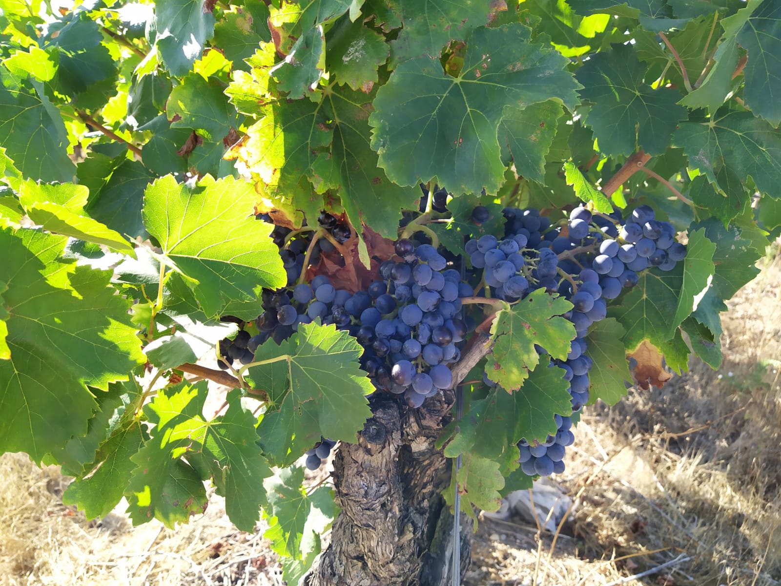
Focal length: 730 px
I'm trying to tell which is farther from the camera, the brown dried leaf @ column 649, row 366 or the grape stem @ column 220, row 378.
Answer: the brown dried leaf
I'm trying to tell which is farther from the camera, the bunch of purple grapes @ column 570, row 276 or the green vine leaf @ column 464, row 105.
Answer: the bunch of purple grapes
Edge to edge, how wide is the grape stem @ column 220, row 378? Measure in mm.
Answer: roughly 9 millimetres
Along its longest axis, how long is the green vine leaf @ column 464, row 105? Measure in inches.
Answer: roughly 4.8 inches
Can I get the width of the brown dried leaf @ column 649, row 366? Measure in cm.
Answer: roughly 2.5 centimetres
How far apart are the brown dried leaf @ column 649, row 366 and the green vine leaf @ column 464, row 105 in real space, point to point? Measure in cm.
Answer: roughly 25.8 centimetres
